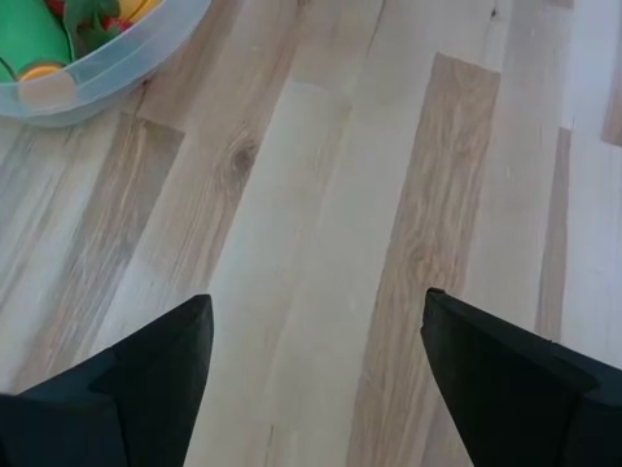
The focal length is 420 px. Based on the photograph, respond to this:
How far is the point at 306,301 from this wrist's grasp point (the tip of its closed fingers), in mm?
116

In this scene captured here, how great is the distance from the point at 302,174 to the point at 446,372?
168 mm

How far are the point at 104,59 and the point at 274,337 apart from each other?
0.161 meters

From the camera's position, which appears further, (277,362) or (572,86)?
(572,86)

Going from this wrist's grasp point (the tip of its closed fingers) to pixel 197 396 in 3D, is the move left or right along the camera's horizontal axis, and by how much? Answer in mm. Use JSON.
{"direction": "left", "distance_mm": 26}

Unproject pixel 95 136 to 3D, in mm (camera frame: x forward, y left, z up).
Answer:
(232, 124, 56)

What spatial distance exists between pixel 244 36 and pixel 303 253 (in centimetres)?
14.7

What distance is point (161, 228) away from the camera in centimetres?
22.3

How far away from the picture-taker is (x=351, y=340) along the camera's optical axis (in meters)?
0.223

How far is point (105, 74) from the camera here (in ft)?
0.648

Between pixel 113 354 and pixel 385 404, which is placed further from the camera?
pixel 385 404

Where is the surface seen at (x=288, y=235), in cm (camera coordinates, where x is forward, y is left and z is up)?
(23.4, 1.3, -0.1)

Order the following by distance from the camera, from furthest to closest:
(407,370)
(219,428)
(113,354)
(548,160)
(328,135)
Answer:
(548,160)
(328,135)
(407,370)
(219,428)
(113,354)

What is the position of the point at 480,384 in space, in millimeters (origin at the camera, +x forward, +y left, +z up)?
(82, -32, -29)

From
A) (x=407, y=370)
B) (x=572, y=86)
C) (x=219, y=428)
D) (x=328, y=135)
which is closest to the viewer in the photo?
(x=219, y=428)

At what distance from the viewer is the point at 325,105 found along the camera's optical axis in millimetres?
263

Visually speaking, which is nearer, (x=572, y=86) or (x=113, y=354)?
(x=113, y=354)

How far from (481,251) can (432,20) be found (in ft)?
0.540

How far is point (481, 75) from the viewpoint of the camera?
0.289m

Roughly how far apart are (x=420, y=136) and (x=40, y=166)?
0.224 meters

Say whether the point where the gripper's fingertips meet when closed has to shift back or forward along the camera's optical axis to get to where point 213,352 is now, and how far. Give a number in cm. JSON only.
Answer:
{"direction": "forward", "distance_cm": 10.0}

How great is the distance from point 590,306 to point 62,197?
0.995 feet

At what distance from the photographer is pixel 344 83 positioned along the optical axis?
0.270m

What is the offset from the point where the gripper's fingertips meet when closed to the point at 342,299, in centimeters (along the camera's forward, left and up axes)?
(11.9, -1.6, -1.5)

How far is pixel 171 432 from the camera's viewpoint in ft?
0.248

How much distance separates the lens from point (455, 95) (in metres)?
0.281

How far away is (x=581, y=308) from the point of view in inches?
9.87
